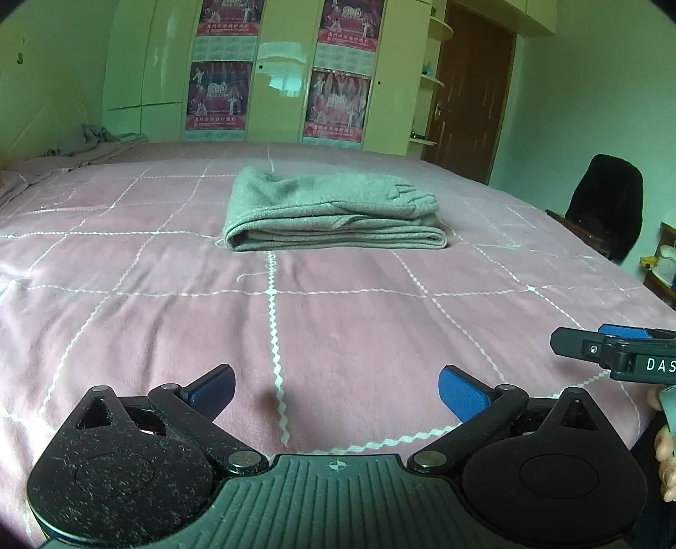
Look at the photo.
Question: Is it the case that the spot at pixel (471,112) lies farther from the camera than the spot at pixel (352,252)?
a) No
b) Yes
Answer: b)

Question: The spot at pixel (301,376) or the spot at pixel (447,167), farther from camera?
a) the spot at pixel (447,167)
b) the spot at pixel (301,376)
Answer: a)

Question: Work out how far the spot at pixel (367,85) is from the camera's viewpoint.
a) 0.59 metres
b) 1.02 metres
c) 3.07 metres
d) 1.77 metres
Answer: d)

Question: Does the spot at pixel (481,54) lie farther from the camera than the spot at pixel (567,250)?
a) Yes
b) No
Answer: a)

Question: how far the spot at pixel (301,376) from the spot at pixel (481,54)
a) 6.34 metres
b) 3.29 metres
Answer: b)

